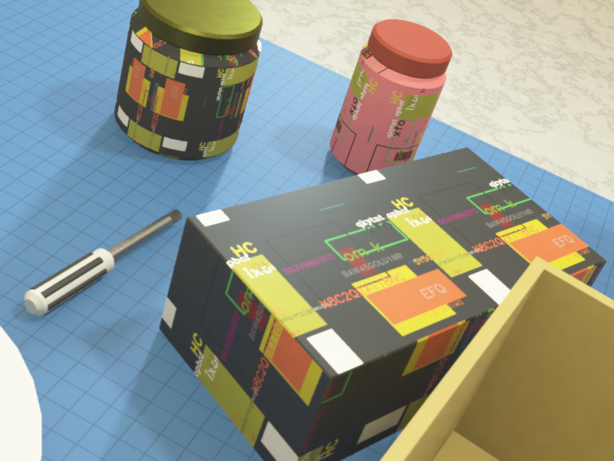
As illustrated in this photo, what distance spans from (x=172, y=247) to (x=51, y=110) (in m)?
0.15

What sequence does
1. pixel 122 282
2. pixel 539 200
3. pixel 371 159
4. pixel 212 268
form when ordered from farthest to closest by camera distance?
pixel 539 200, pixel 371 159, pixel 122 282, pixel 212 268

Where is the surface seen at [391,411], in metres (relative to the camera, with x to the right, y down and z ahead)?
(0.042, 0.090, 0.474)

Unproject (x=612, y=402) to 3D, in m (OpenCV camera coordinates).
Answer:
(0.145, 0.082, 0.449)

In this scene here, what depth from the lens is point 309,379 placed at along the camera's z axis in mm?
417

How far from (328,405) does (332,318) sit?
4.0 centimetres

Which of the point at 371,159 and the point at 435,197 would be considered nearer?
the point at 435,197

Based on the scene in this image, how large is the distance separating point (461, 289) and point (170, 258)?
6.99 inches

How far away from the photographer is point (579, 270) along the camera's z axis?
521mm

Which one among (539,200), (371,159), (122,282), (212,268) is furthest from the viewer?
(539,200)

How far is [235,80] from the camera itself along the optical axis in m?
0.61

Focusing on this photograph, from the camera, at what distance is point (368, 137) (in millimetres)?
657

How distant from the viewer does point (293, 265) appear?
45.7 centimetres

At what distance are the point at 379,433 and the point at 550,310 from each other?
108mm

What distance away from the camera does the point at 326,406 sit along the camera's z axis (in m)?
0.42

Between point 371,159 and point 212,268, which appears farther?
point 371,159

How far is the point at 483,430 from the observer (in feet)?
1.63

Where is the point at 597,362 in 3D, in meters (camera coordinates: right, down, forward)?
(0.136, 0.062, 0.444)

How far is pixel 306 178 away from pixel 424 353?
237mm

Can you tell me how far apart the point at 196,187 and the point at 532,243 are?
0.722 ft

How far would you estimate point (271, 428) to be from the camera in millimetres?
448

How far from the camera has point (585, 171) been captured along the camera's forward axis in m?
2.62

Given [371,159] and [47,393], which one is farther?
[371,159]
